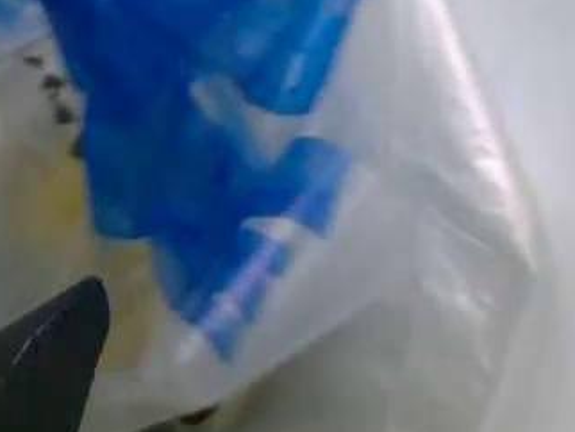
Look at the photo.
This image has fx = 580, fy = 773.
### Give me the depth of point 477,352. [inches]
10.5 inches

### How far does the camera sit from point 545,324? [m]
0.277 metres

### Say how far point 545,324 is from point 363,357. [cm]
8.9 centimetres

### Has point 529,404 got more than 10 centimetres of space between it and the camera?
yep

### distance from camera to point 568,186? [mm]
272 millimetres

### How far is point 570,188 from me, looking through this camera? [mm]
272 millimetres

